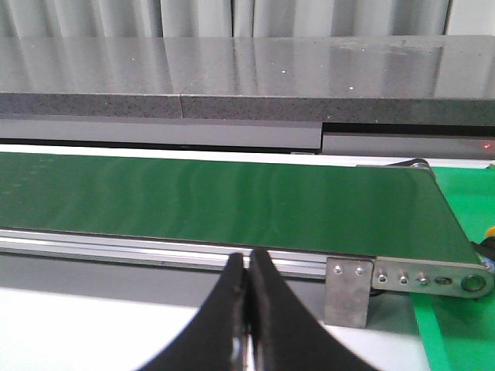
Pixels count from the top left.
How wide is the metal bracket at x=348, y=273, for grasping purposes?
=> My estimate is 3.3 centimeters.
